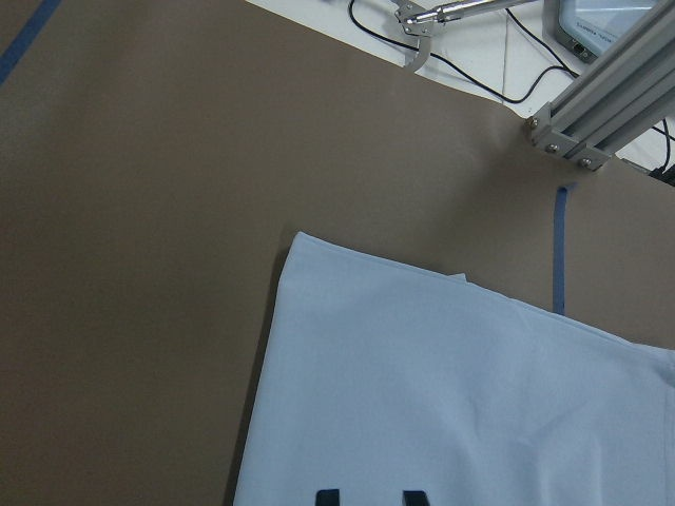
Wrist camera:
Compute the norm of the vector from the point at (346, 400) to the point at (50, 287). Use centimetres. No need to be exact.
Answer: 17
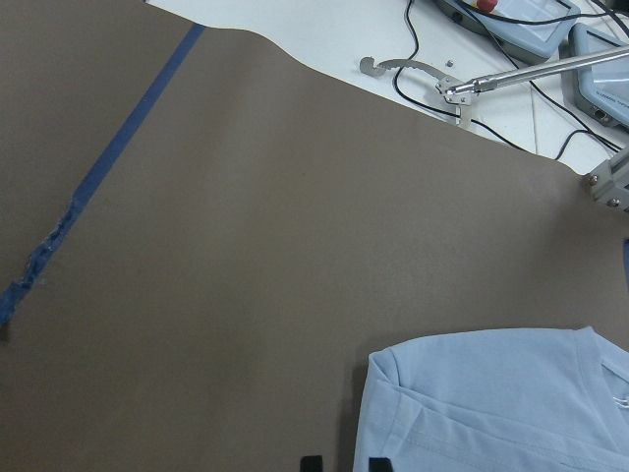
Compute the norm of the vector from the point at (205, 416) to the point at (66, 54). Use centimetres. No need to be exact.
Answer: 27
